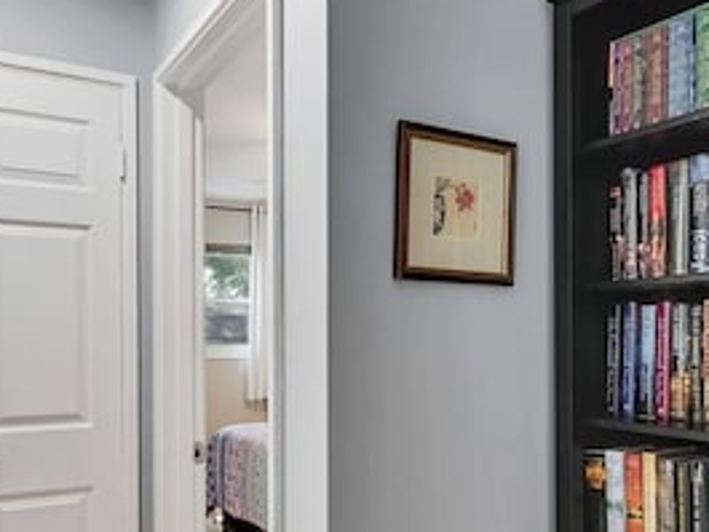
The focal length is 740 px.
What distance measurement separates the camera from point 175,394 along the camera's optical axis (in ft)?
7.09

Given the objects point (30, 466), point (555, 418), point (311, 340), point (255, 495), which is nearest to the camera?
point (311, 340)

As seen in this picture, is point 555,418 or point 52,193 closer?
point 555,418

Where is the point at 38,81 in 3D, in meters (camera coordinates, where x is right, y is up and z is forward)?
(-0.92, 0.53, 2.13)

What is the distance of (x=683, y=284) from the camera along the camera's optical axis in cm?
149

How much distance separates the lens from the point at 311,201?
1.38 meters

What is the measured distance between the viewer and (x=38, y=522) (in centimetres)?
202

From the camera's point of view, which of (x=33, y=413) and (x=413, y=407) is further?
(x=33, y=413)

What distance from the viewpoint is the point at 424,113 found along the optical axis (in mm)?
1454

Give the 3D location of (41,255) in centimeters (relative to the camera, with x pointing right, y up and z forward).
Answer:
(-91, 3, 209)

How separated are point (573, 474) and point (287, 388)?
64 cm

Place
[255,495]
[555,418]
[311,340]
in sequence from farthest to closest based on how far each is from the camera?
1. [255,495]
2. [555,418]
3. [311,340]

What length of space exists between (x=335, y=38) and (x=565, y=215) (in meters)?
0.62

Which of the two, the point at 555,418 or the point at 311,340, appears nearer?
the point at 311,340

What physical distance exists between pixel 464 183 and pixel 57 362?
132cm

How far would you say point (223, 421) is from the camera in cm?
567

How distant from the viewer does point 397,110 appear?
1.42 m

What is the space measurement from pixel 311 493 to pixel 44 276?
1.18 m

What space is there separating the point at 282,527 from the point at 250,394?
440 centimetres

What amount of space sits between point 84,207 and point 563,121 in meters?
1.36

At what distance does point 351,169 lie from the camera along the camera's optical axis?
1.36 meters

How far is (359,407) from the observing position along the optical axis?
4.36 ft

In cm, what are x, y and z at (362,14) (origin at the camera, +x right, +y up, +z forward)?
(1, 45, 139)
